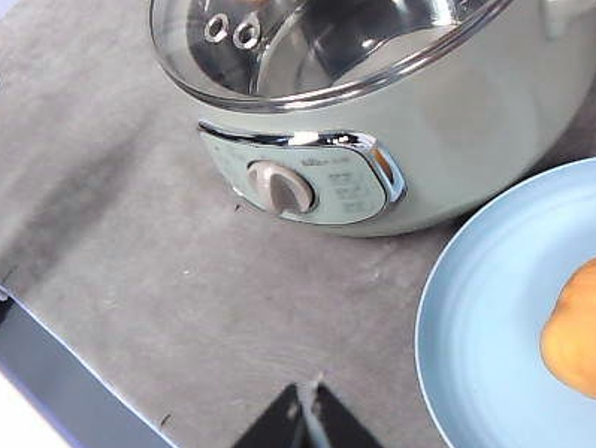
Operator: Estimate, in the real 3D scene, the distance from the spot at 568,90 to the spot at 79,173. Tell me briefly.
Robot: ~0.40m
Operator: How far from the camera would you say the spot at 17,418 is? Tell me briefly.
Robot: About 0.47m.
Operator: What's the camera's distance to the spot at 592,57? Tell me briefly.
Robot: 0.37m or so.
